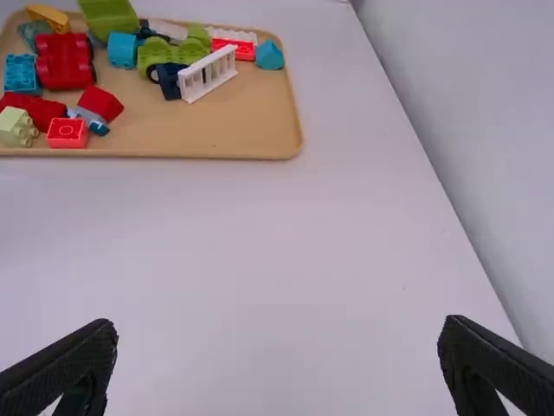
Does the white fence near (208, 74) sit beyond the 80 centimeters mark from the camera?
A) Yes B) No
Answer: B) No
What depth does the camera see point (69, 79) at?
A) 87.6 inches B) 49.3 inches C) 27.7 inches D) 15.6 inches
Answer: D) 15.6 inches
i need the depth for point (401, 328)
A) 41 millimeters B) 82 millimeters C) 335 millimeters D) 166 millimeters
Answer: C) 335 millimeters
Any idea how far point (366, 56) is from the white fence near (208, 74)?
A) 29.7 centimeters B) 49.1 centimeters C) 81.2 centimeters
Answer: A) 29.7 centimeters
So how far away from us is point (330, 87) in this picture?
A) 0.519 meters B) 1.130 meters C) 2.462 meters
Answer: A) 0.519 meters
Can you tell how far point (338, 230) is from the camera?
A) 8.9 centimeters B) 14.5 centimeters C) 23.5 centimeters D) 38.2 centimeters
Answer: D) 38.2 centimeters
